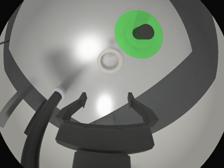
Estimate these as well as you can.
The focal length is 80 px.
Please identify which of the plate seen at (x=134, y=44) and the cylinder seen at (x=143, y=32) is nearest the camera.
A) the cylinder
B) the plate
A
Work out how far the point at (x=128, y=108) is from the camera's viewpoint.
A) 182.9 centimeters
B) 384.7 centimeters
A
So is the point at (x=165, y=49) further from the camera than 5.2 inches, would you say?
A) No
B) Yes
B
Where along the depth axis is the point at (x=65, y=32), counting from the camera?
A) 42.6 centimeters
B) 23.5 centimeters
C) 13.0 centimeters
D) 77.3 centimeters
B
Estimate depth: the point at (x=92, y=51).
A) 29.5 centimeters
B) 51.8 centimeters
A
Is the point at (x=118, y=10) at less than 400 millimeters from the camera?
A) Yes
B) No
A
